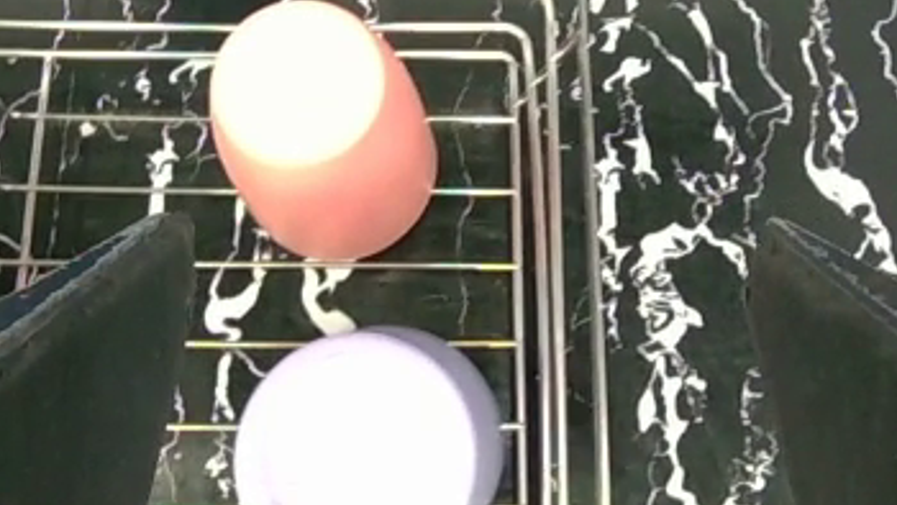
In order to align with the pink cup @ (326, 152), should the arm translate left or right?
Left, I think.

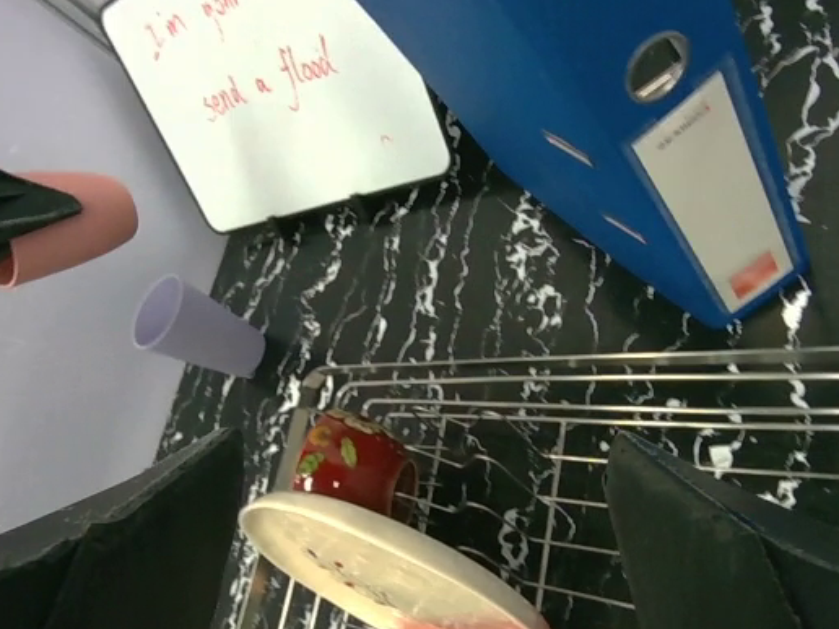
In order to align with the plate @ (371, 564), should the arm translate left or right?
Left, I think.

